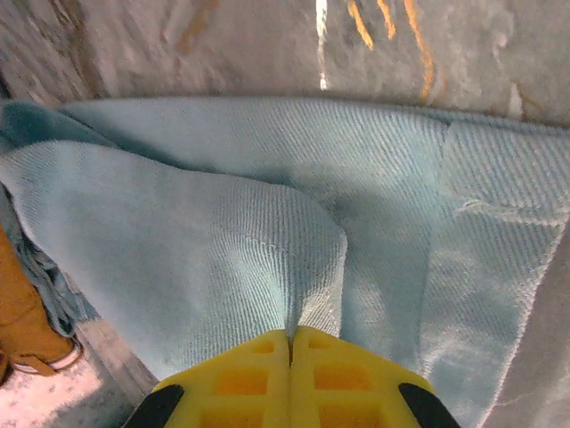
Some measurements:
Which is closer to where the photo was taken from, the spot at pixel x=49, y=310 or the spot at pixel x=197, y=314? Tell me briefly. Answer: Should be the spot at pixel x=197, y=314.
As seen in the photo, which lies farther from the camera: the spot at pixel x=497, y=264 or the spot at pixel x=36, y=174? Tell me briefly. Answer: The spot at pixel x=36, y=174, I'd say.
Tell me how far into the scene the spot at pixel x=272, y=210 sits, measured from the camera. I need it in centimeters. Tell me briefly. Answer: Roughly 10.8 cm from the viewpoint.
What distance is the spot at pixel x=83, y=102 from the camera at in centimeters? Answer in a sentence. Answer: I'd estimate 16.3 cm.
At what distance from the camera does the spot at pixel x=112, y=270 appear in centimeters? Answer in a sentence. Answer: The depth is 15.6 cm.
